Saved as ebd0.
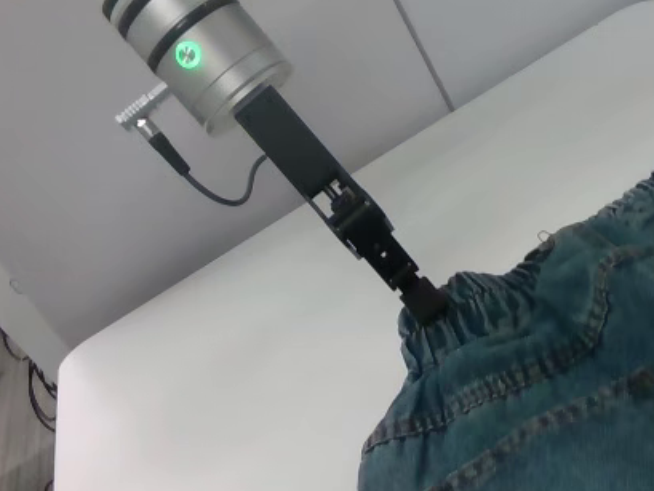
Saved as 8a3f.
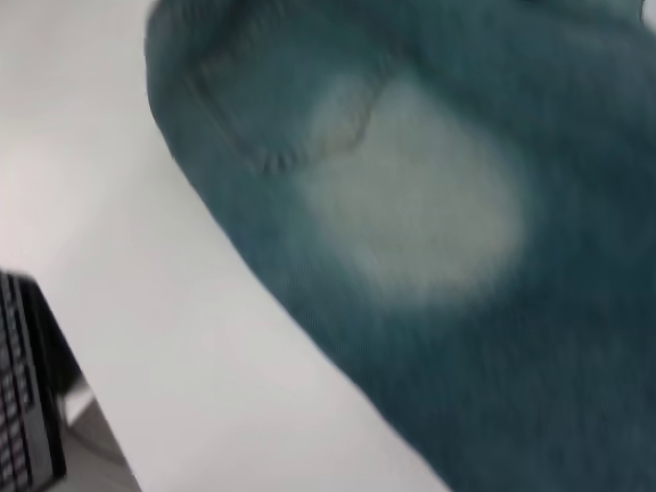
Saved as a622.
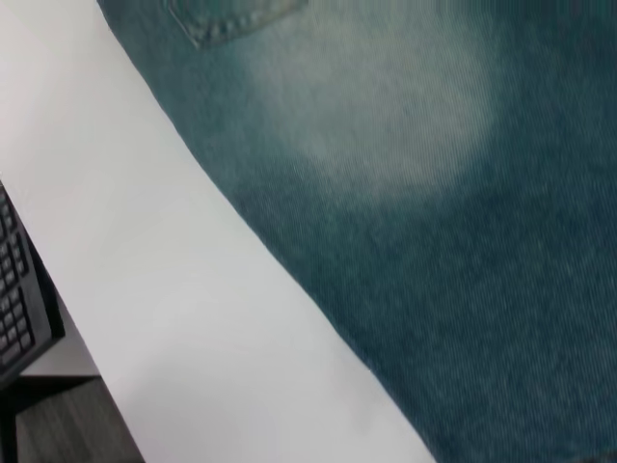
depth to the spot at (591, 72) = 8.3 inches.
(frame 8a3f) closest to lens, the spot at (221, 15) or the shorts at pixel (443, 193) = The shorts at pixel (443, 193).
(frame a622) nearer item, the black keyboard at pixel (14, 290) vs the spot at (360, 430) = The spot at (360, 430).
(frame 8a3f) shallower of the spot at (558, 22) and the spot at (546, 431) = The spot at (546, 431).
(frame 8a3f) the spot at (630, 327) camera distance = 10.3 inches.
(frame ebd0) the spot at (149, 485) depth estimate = 22.7 inches.
